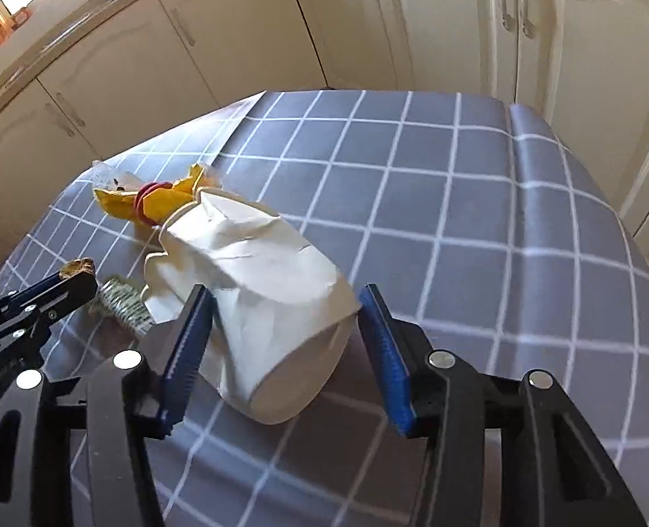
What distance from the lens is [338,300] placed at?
0.104 metres

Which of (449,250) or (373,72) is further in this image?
(373,72)

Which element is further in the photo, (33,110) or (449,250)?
(33,110)

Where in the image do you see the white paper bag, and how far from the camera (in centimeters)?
(261,265), 10.7 centimeters

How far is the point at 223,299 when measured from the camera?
0.352 ft

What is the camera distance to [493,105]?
0.184 meters

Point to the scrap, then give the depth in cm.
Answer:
(80, 266), 18.3 cm

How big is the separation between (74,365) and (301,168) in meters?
0.188

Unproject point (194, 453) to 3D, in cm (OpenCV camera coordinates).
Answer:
(-5.4, 8.7, 13.1)

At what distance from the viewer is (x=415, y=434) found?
0.075 meters

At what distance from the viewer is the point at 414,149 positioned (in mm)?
182

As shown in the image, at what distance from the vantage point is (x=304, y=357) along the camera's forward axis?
102mm

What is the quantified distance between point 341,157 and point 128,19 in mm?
966

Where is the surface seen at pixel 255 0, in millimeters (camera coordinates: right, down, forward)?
(-205, -839, 877)

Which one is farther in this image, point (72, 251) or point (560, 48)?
point (560, 48)

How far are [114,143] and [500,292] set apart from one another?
1143 mm

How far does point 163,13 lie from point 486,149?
1030 millimetres

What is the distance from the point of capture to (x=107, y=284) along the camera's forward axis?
0.180m

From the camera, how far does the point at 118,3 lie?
0.639m
